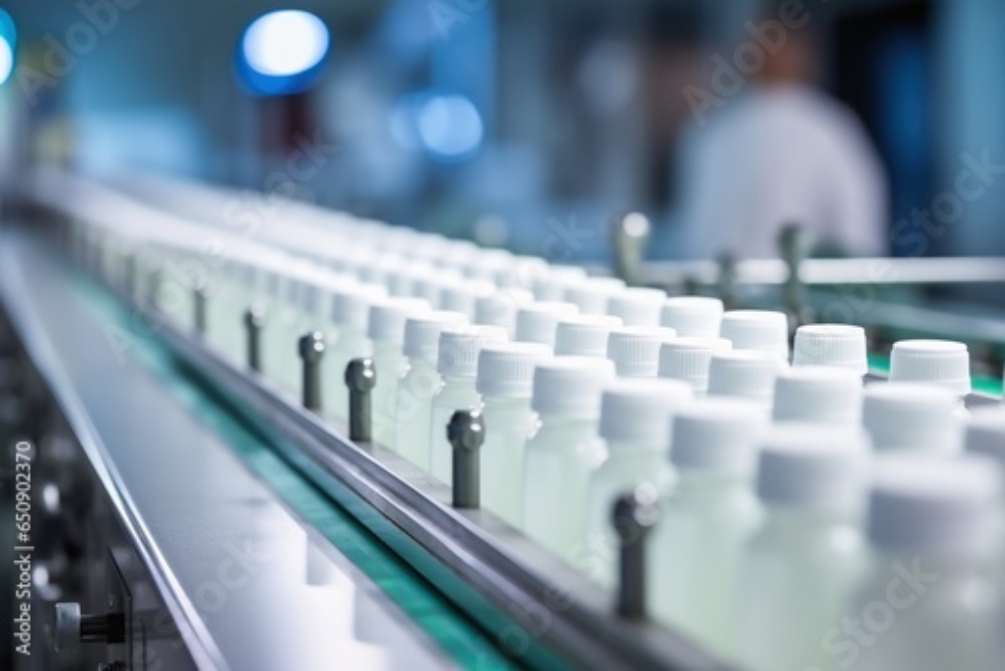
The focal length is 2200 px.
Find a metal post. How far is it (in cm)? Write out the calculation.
Pixel: (634, 547)
Edges: (628, 617), (638, 487)
Size in pixels = sqrt((638 - 628)**2 + (617 - 487)**2) = 130 px
Real size ~ 4.2 cm
Depth = focal length * real size / size in pixels = 2200 * 4.2 / 130 = 71.1 cm
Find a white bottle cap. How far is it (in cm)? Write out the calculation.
Pixel: (813, 467)
Edges: (758, 465), (867, 469)
Size in pixels = sqrt((867 - 758)**2 + (469 - 465)**2) = 109 px
Real size ~ 3.5 cm
Depth = focal length * real size / size in pixels = 2200 * 3.5 / 109 = 70.6 cm
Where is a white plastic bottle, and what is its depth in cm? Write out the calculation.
Pixel: (706, 517)
Edges: (690, 633), (724, 398)
Size in pixels = sqrt((724 - 690)**2 + (633 - 398)**2) = 237 px
Real size ~ 8.0 cm
Depth = focal length * real size / size in pixels = 2200 * 8.0 / 237 = 74.3 cm
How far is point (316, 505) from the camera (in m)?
1.10
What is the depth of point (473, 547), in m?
0.86
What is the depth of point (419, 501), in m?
0.93
